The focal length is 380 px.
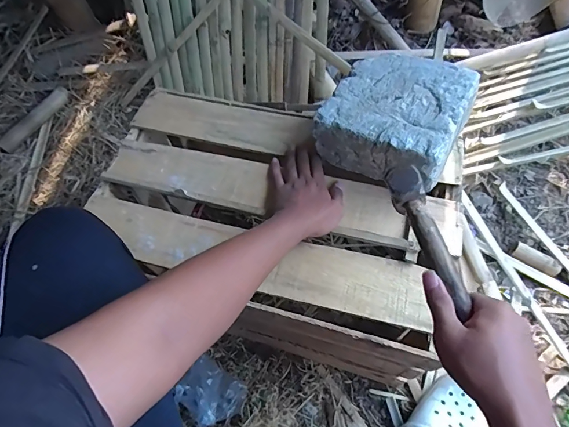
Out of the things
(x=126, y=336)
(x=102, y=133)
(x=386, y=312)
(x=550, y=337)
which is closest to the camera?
(x=126, y=336)

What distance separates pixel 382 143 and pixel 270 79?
0.570 meters

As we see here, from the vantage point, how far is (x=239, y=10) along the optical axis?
2.997 ft

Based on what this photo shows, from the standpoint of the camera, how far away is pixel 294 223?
0.508 metres

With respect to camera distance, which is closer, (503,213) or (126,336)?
(126,336)

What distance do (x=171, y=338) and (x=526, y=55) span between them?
118.4 centimetres

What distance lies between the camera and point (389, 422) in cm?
76.0

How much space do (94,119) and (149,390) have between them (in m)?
0.991

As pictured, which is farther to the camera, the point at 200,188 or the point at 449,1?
the point at 449,1

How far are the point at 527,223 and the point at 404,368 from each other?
544 millimetres

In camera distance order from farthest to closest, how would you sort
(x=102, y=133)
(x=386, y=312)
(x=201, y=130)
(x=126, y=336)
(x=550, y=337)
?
1. (x=102, y=133)
2. (x=550, y=337)
3. (x=201, y=130)
4. (x=386, y=312)
5. (x=126, y=336)

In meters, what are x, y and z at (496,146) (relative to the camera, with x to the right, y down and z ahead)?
(0.499, -0.158, 0.889)

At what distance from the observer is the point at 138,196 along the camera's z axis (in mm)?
728

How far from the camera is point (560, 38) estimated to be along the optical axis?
102.5 centimetres

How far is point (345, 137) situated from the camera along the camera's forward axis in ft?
1.827

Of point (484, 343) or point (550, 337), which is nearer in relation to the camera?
point (484, 343)

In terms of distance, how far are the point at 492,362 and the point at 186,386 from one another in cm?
59.6

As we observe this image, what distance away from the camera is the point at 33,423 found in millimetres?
224

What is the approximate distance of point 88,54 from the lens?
3.714 ft

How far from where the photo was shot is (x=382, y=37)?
1.156m

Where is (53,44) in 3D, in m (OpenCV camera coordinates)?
(-0.693, -0.505, 1.133)

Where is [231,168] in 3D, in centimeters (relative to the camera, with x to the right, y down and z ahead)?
(-9.0, -7.7, 64.3)

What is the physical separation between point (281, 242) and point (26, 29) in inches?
44.08
